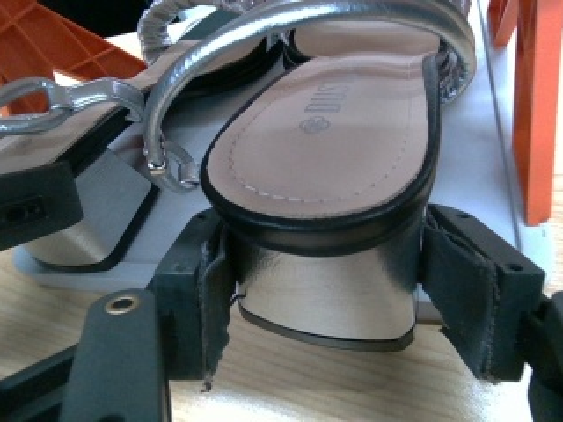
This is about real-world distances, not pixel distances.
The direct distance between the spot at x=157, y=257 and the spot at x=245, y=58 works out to 0.13 meters.
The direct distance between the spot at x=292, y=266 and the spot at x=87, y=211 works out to 0.12 meters.
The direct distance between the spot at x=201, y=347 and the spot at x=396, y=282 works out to 0.04 meters.
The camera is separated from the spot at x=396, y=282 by 0.08 meters.
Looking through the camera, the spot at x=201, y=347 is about 0.07 meters away.
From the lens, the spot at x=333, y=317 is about 0.08 meters away.
